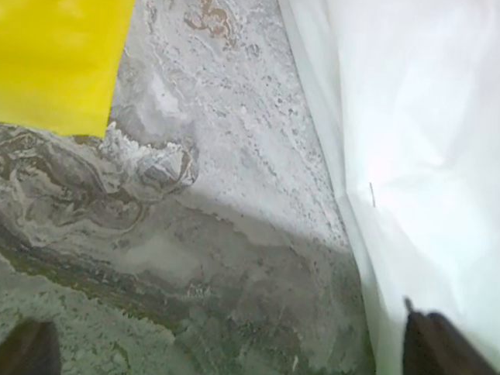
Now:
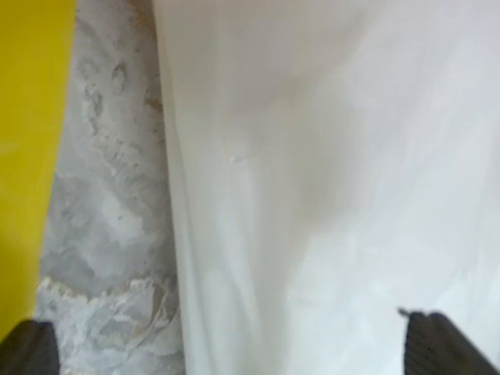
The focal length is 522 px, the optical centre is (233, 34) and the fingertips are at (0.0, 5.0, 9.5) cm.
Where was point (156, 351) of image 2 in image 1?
[182, 202]
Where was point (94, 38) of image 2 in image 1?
out of view
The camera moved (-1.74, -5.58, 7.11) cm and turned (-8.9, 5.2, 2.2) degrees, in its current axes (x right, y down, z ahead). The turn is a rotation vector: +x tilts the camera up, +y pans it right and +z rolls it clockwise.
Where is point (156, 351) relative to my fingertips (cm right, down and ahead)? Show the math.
Same point in image 1: (182, 202)
Lens distortion: small
With the camera's turn undone = (182, 202) rotated by (8.9, -5.2, -2.2) degrees = (141, 120)
Disparity in y = 120 − 351 = -231 px
Pixels from centre = 120 − 34 = 86 px
Depth = (focal length × move down − pixels from centre × move ahead) / disparity = (522 × (-5.58) − 86 × 7.11) / (-231) = (-2912.76 − 611.46) / (-231) = -3524.22 / (-231) = 15.3 cm
Right of the camera ≈ -2.2 cm
Down from the camera ≈ 8.7 cm
From the fingertips = (right, down, depth) − fingertips = (-2.2, 8.7, 15.3) − (0.0, 5.0, 9.5) = (-2.2, 3.7, 5.8) cm
Between the fingers? no
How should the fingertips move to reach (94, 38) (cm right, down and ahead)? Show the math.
Same point in image 1: out of view, so can't triangulate
Depth ≈ 13.3 cm
Right of the camera = (x − centre x) × depth / focal length = (94 − 233) × 13.3 / 522 = -3.5 cm
Down from the camera = (y − centre y) × depth / focal length = (38 − 34) × 13.3 / 522 = 0.1 cm
From the fingertips = (right, down, depth) − fingertips = (-3.5, 0.1, 13.3) − (0.0, 5.0, 9.5) = (-3.5, -4.9, 3.8) cm
Between the fingers? no
